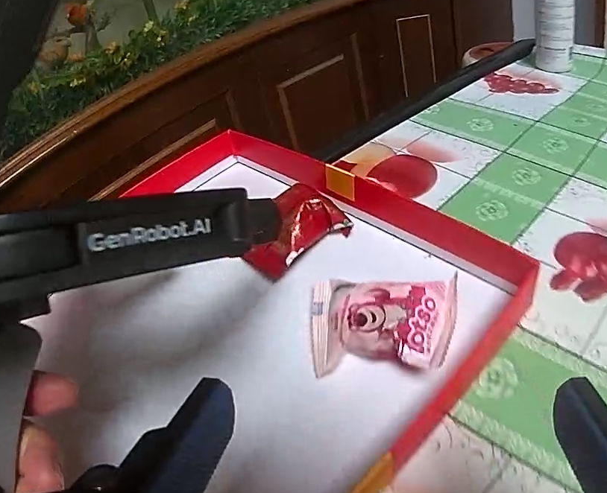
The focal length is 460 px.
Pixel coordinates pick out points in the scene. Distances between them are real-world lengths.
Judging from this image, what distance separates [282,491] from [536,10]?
50.5 centimetres

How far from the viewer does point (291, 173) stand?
0.321 m

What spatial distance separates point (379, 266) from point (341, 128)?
1100 mm

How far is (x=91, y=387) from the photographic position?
23.2 centimetres

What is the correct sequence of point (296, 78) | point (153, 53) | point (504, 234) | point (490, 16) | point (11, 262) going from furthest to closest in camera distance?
point (490, 16)
point (296, 78)
point (153, 53)
point (504, 234)
point (11, 262)

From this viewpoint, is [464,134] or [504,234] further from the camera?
[464,134]

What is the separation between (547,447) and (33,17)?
23.4 cm

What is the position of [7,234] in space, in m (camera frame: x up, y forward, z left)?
(0.003, 0.084, 0.065)

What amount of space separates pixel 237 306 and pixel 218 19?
0.930 m

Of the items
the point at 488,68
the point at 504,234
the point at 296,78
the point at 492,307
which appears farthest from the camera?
the point at 296,78

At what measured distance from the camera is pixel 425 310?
19.3 cm

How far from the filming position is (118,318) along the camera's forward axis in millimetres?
268

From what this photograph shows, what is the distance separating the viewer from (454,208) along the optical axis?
11.33 inches

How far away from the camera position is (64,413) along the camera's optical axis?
0.222 metres

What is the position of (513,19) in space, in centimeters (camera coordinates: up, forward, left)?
(85.7, 141.6, -73.7)

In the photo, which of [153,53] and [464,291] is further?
[153,53]

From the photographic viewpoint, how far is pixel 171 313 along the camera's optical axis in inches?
10.20

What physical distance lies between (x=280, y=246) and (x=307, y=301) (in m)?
0.036

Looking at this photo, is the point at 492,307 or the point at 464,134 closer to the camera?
the point at 492,307

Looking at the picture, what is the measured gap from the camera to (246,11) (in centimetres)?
100.4

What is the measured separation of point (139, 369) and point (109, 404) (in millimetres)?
27

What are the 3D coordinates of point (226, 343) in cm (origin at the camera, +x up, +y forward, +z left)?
(-5.0, 23.4, 4.1)

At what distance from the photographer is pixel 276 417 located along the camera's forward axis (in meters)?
0.196
